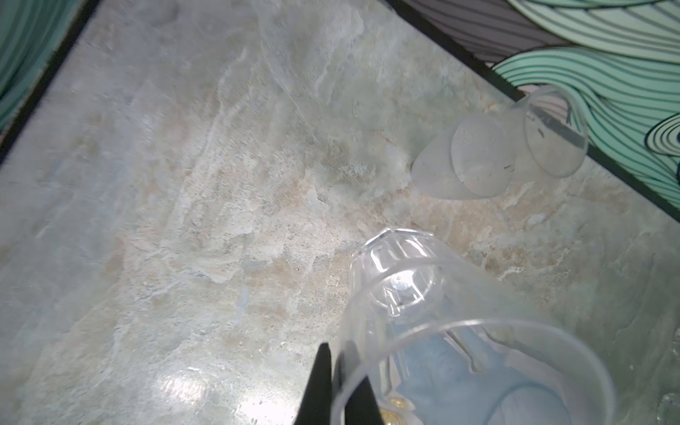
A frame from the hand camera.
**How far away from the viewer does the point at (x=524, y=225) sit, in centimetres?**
33.0

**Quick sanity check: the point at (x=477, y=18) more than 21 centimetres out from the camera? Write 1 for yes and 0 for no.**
1

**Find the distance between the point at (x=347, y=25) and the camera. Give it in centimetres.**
27.5

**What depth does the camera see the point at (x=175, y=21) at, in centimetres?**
23.0

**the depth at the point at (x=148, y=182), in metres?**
0.220

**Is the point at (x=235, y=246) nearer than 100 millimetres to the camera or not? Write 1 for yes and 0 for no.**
0

